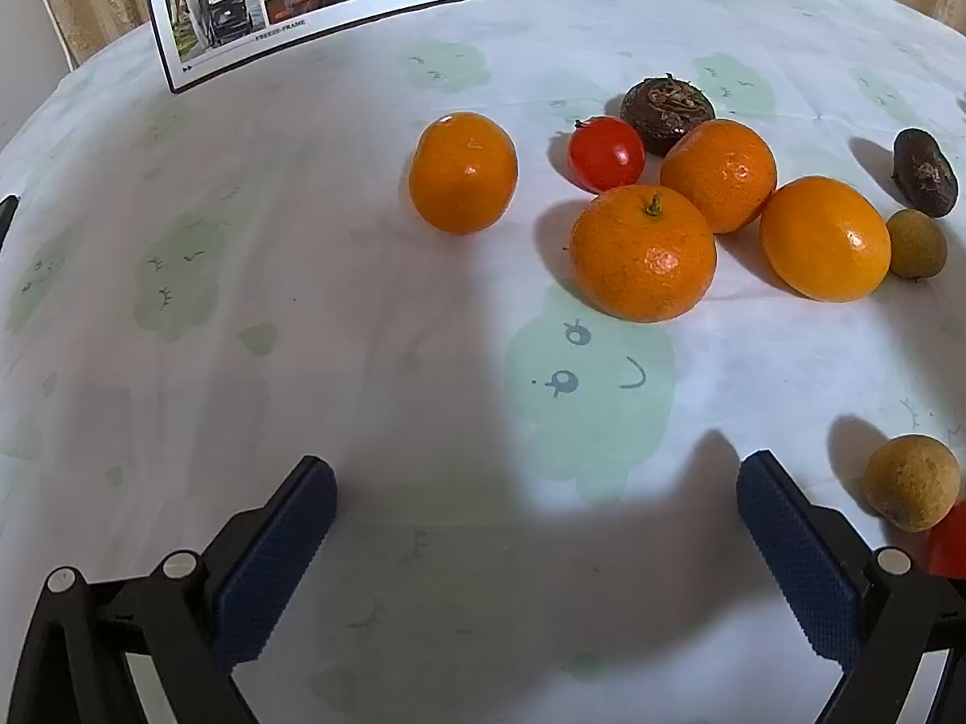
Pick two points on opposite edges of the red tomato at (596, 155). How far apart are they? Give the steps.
True size ≈ 2.8 cm
Opposite edges: (567, 163), (644, 144)
Size in the image = sqrt((644 - 567)^2 + (163 - 144)^2) = 79 px
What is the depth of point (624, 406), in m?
0.124
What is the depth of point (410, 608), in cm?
9.6
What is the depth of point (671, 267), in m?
0.119
